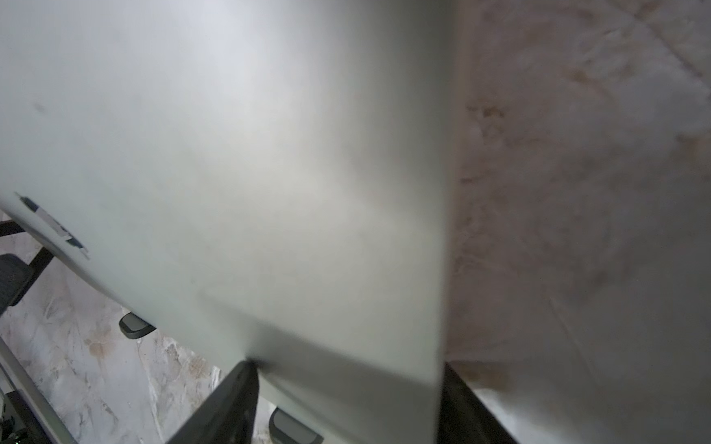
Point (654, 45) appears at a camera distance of 3.9 inches.
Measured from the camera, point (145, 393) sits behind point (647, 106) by 4.9 inches.
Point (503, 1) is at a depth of 4.7 inches.
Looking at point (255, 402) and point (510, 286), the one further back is point (510, 286).
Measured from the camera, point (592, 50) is 4.2 inches away.
